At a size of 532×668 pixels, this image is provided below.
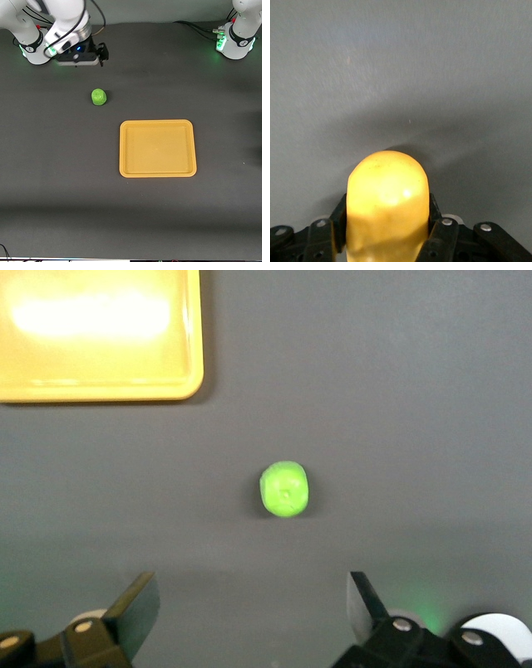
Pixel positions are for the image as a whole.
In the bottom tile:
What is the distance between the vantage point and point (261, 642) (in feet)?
1.74

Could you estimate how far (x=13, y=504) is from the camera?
1.574 ft

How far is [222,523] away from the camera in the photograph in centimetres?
49.3

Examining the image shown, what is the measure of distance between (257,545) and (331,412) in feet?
0.75

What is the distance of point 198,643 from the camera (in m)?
0.53

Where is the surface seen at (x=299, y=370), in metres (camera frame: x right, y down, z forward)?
(0.044, -0.141, 0.453)

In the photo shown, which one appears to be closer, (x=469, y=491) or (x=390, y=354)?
(x=390, y=354)

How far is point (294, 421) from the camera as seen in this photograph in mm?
466

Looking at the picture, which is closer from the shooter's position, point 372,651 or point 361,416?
point 372,651

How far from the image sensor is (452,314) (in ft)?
1.45

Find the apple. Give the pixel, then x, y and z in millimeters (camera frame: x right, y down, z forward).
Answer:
[285,489], at (22, 24, 414)

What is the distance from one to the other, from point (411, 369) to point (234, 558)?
15.12 inches

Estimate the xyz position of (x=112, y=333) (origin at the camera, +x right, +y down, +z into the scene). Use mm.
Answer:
(-213, -188, 436)

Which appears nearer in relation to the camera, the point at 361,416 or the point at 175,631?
the point at 361,416

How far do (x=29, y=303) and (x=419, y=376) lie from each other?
54.4cm

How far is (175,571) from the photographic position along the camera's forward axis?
50.5 centimetres

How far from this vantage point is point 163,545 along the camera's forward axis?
1.630 ft

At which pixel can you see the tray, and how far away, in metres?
[191,370], 0.427 metres

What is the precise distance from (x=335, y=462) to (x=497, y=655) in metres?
0.40
